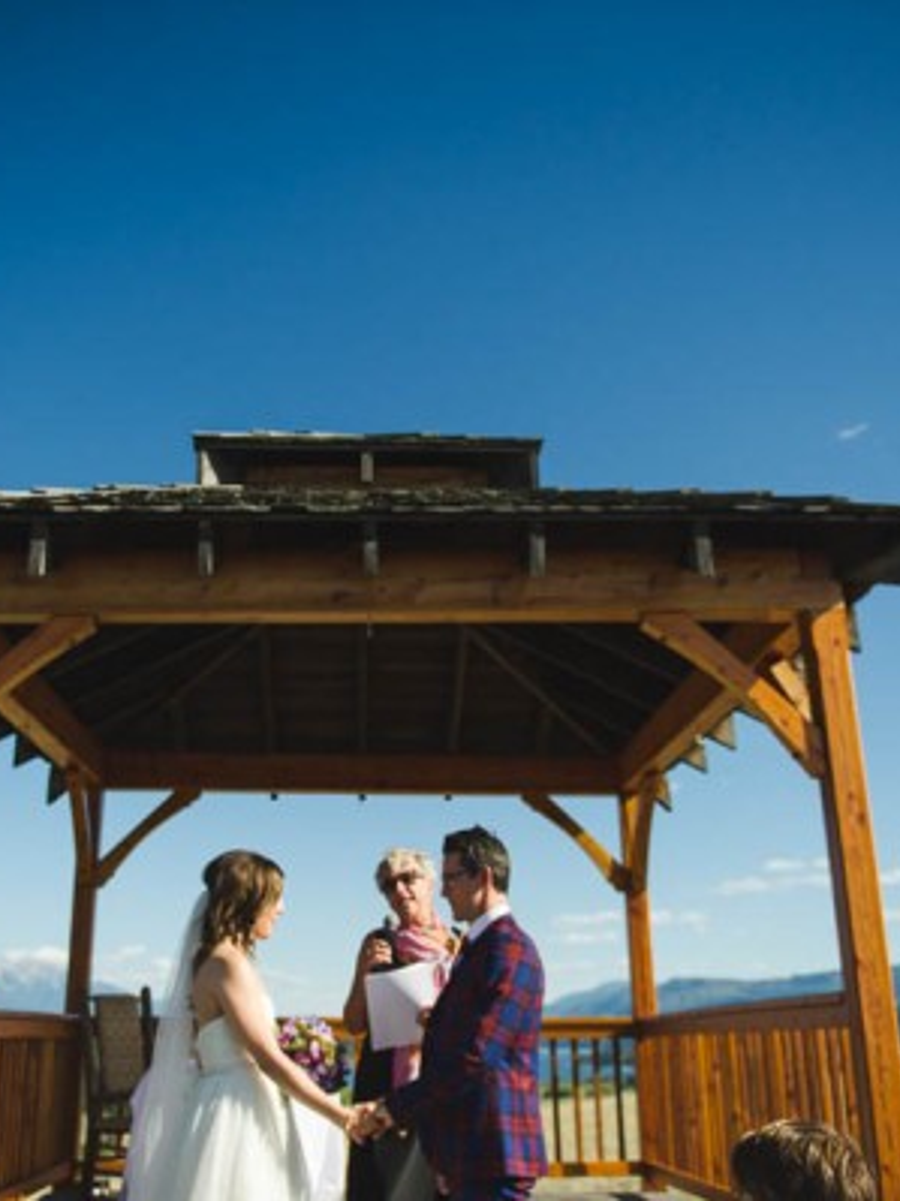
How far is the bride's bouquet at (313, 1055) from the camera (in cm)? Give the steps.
Opposite edges: (278, 1019), (348, 1086)
Actual span ~ 31.5 cm
Apparent span = sqrt((348 - 278)**2 + (1086 - 1019)**2) = 97 px
Focal length ~ 1080 px
Depth = focal length * actual span / apparent span = 1080 * 31.5 / 97 = 350.7 cm
